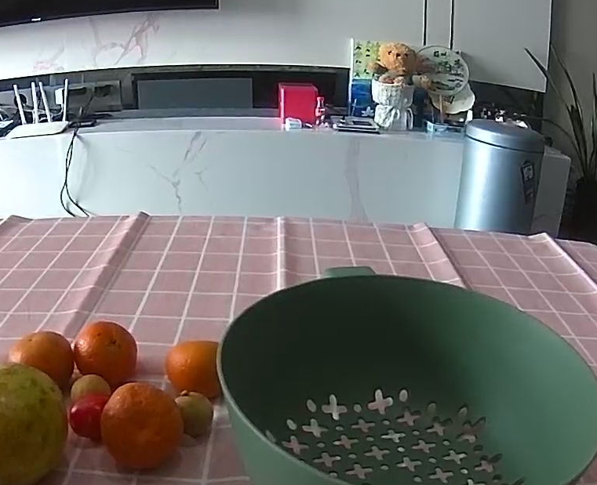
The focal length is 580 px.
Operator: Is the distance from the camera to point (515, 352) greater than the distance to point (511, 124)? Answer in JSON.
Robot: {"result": false}
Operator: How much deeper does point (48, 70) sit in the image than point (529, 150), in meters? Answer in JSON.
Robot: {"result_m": 0.3}
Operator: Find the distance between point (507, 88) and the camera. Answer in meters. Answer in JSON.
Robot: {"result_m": 2.0}
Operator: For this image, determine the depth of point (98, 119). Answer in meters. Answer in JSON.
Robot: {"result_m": 1.9}
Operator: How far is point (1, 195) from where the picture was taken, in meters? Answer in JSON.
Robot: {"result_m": 1.8}
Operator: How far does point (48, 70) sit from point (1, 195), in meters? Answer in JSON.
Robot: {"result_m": 0.5}
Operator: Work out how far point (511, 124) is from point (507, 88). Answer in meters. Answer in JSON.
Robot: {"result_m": 0.4}
